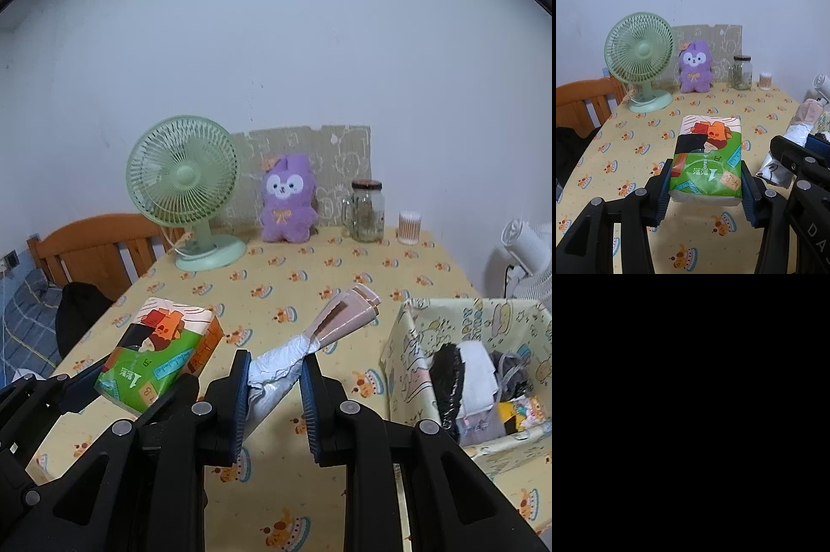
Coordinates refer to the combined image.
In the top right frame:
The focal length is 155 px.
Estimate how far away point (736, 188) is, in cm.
9.5
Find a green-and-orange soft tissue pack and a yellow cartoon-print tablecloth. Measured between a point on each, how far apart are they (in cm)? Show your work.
Green-and-orange soft tissue pack: at (710, 158), depth ≈ 10.7 cm
Yellow cartoon-print tablecloth: at (632, 148), depth ≈ 34.4 cm
Offset in the image plane ≈ 18.2 cm
Depth offset = 34.4 − 10.7 = 23.7 cm
Straight-line distance = √(offset in the image plane² + depth offset²) = √(18.2² + 23.7²) = 29.9 cm
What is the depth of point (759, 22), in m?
0.580
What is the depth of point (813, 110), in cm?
12.1
